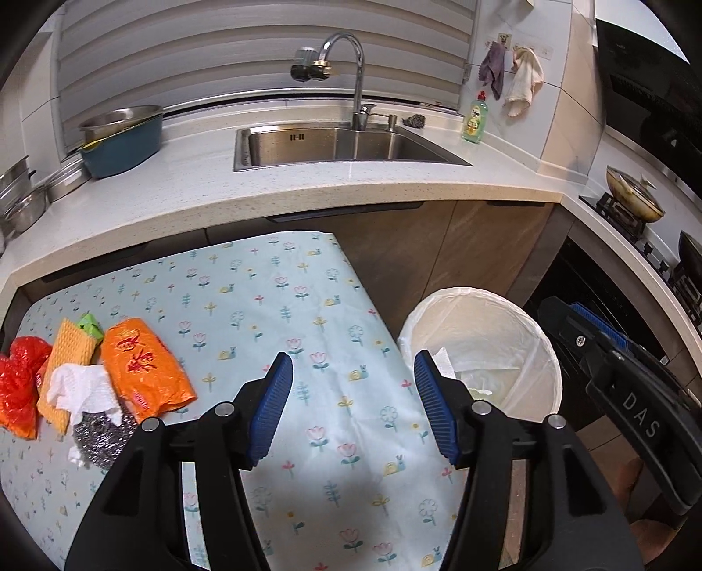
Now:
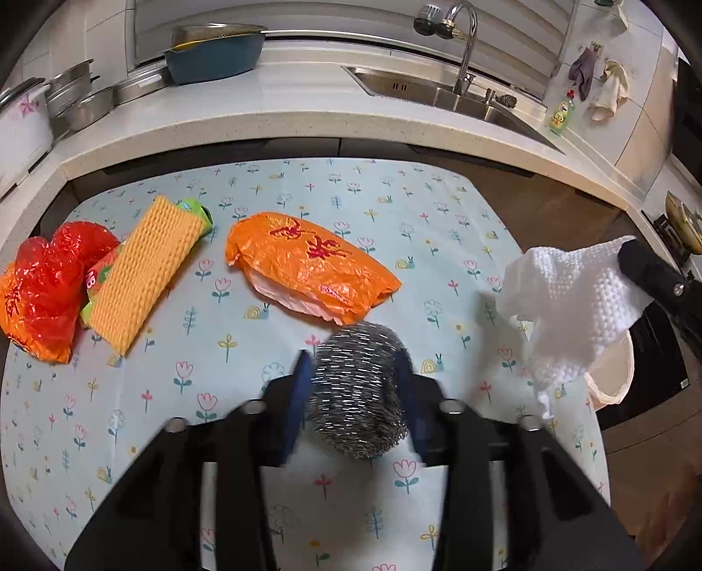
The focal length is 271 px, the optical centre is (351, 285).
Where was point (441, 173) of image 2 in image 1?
[298, 238]
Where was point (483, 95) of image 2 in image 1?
[386, 123]
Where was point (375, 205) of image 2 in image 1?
[216, 297]
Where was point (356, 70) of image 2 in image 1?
[251, 132]
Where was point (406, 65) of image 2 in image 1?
[303, 111]
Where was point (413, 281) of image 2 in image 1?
[231, 371]
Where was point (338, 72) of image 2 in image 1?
[229, 140]
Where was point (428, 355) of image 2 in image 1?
hidden
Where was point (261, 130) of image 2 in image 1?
[137, 237]
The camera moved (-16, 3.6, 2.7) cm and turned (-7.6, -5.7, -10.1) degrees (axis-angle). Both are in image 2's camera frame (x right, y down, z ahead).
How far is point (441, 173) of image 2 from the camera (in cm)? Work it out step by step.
Match in image 1: (298, 238)
Lens distortion: too large to triangulate
Depth ≈ 37.1 cm
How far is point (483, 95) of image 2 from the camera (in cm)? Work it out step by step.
Match in image 1: (386, 123)
Lens distortion: too large to triangulate
Depth ≈ 71.1 cm
